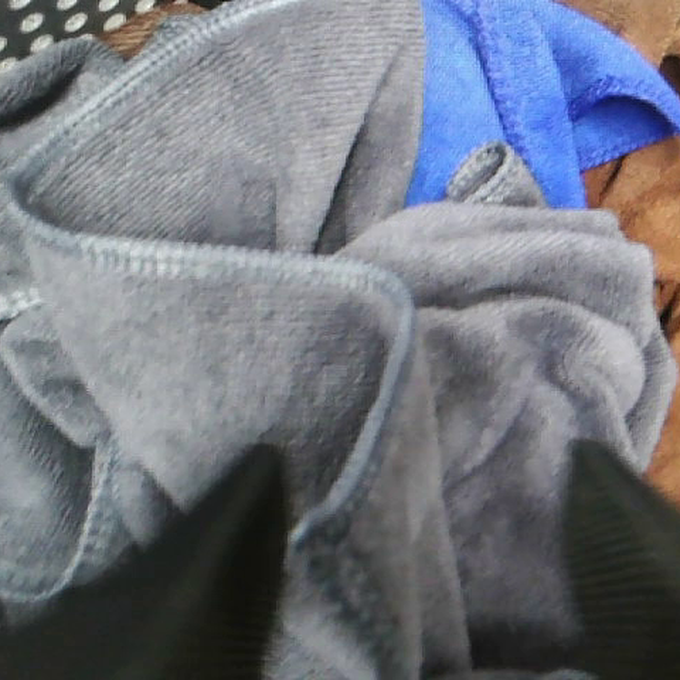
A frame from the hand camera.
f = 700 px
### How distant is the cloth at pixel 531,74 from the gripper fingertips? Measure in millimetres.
Roughly 130 mm.

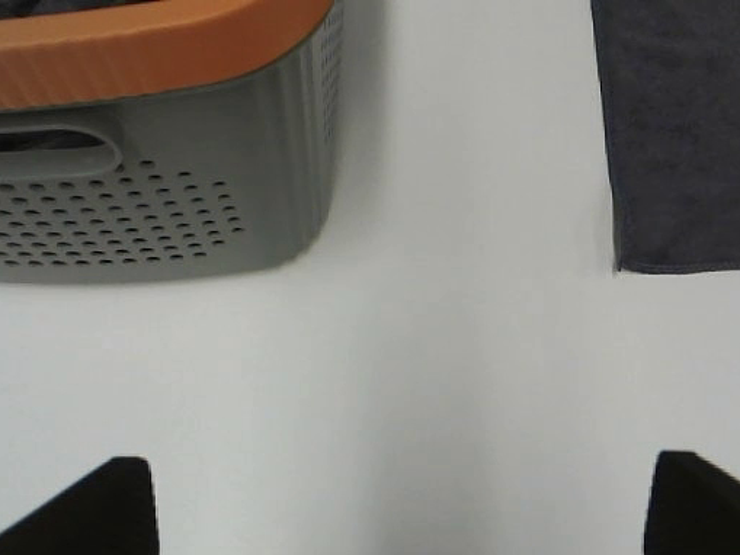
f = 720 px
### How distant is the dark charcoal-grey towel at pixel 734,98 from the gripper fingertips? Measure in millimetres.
Roughly 388 mm.

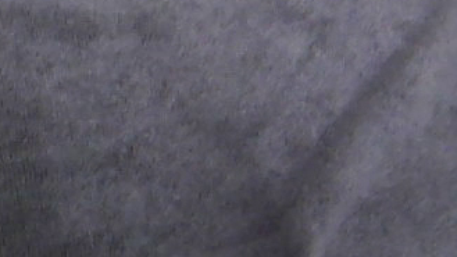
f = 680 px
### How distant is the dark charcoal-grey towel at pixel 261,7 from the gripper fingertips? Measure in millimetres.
Roughly 153 mm.

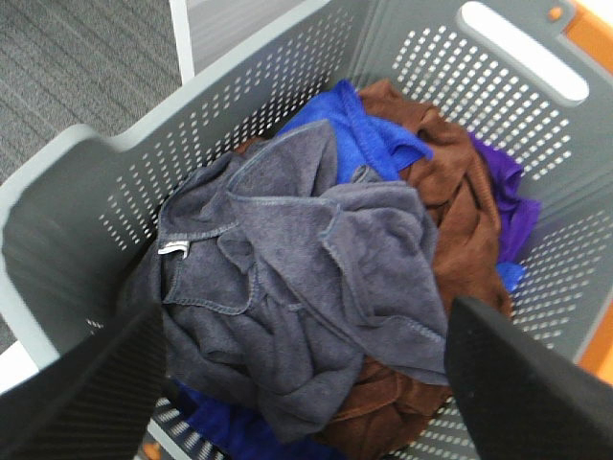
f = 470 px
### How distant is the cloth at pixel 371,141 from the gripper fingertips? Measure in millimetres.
Roughly 292 mm.

